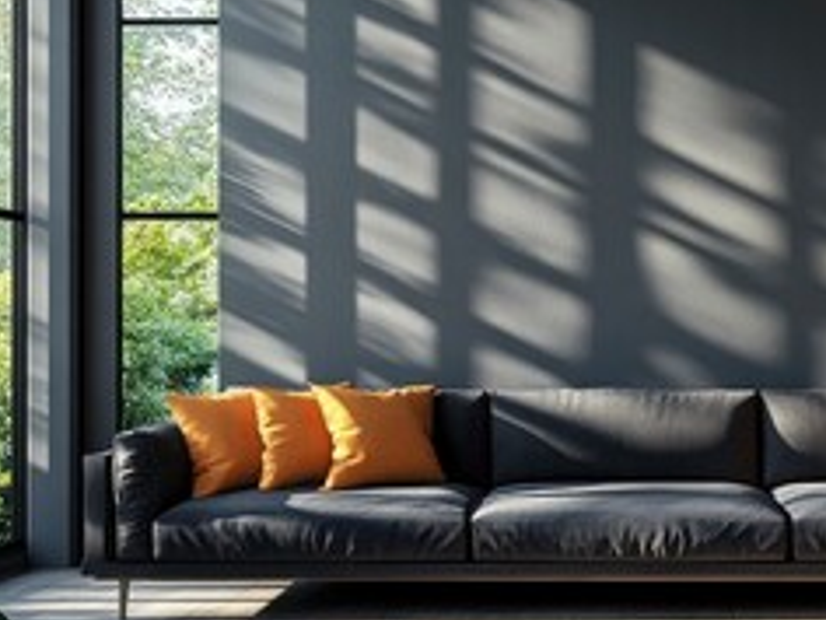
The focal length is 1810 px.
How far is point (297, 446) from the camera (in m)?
6.102
